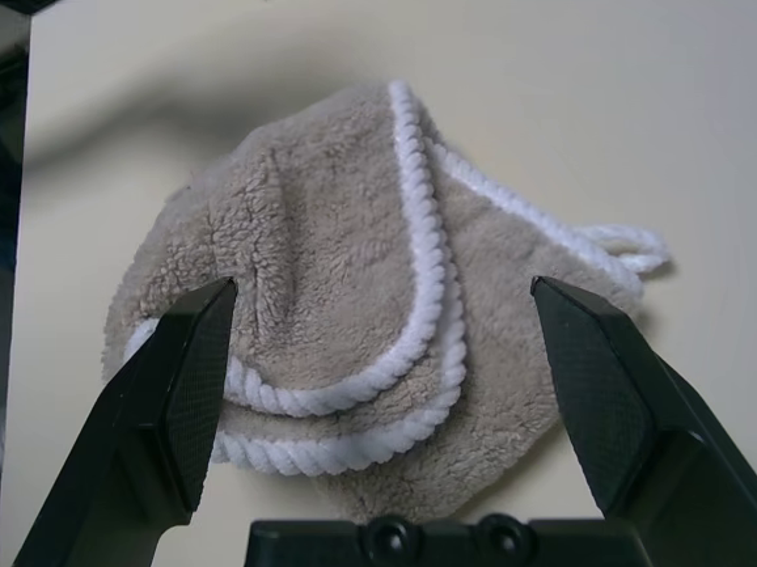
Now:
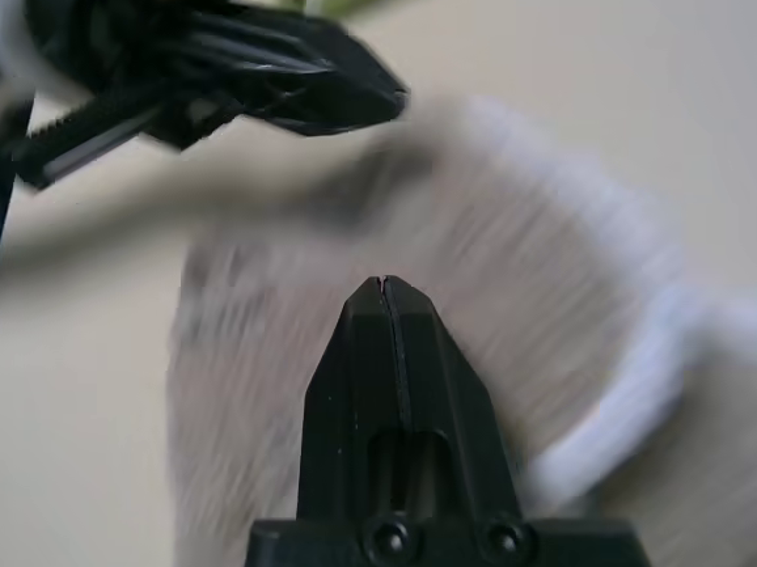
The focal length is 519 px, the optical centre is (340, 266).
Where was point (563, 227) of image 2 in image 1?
[485, 207]
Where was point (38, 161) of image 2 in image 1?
moved
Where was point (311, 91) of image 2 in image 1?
moved
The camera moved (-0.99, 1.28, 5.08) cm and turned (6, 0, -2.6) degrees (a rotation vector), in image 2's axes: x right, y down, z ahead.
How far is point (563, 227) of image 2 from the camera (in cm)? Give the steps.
Match in image 1: (485, 207)
Lens distortion: small
With the camera's turn undone = (485, 207) rotated by (-6, 0, 2.6) degrees = (485, 268)
Parallax in x = 485 - 563 = -78 px
Pixels from centre = 485 - 340 = 145 px
Depth = (focal length · move right - pixels from centre · move ahead) / parallax = (519 · (-0.99) - 145 · 5.08) / (-78) = (-513.81 - 736.6) / (-78) = -1250.41 / (-78) = 16.0 cm
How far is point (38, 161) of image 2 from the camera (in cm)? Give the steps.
Match in image 1: it moved, so can't triangulate
Depth by eye ≈ 15.9 cm
